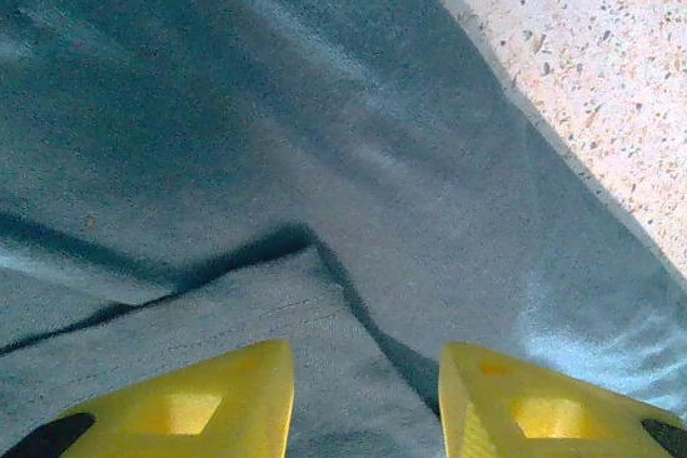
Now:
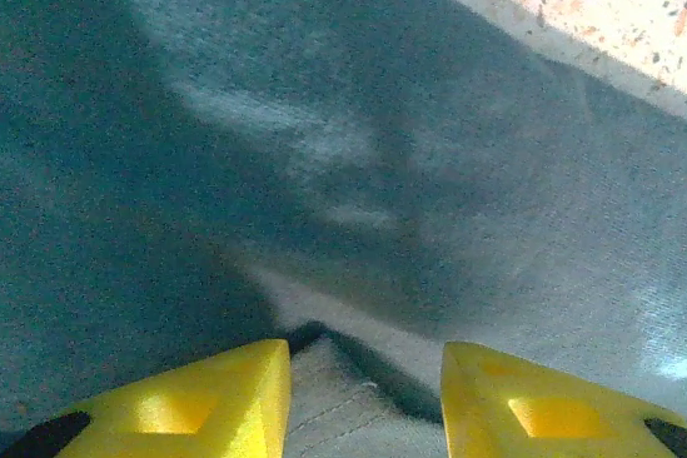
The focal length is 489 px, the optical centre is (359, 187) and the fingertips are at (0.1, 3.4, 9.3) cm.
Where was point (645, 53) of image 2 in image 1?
[565, 131]
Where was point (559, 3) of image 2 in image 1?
[527, 77]
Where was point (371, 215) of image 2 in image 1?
[382, 158]
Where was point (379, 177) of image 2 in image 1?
[398, 135]
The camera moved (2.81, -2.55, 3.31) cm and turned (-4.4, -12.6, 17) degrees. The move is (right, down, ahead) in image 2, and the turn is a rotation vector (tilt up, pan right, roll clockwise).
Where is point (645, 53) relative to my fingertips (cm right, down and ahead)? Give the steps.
Match in image 1: (565, 131)
Lens distortion: small
Without the rotation = (565, 131) rotated by (4.4, 12.6, -17) degrees = (674, -1)
Disparity in y = -1 - 53 = -54 px
Pixels from centre = -1 - 187 = -188 px
Depth = (focal length · move down - pixels from centre · move ahead) / disparity = (489 · (-2.55) - (-188) · 3.31) / (-54) = (-1246.95 - (-622.28)) / (-54) = -624.67 / (-54) = 11.6 cm
Right of the camera = (x - centre x) · depth / focal length = (645 - 359) · 11.6 / 489 = 6.8 cm
Down from the camera = (y - centre y) · depth / focal length = (53 - 187) · 11.6 / 489 = -3.2 cm
From the fingertips = (right, down, depth) - fingertips = (6.8, -3.2, 11.6) - (0.1, 3.4, 9.3) = (6.7, -6.6, 2.3) cm
Is that point where the fingertips would close? no
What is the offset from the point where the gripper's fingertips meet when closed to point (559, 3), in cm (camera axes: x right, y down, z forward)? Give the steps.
Match in image 1: (527, 77)
Lens distortion: small
Without the rotation = (527, 77) rotated by (4.4, 12.6, -17) degrees = (611, -44)
Disparity in x = 611 - 559 = 52 px
Pixels from centre = 611 - 359 = 252 px
Depth = (focal length · move right - pixels from centre · move ahead) / disparity = (489 · 2.81 - 252 · 3.31) / 52 = (1374.09 - 834.12) / 52 = 539.97 / 52 = 10.4 cm
Right of the camera = (x - centre x) · depth / focal length = (559 - 359) · 10.4 / 489 = 4.3 cm
Down from the camera = (y - centre y) · depth / focal length = (3 - 187) · 10.4 / 489 = -3.9 cm
From the fingertips = (right, down, depth) - fingertips = (4.3, -3.9, 10.4) - (0.1, 3.4, 9.3) = (4.2, -7.3, 1.1) cm
Is that point where the fingertips would close? no
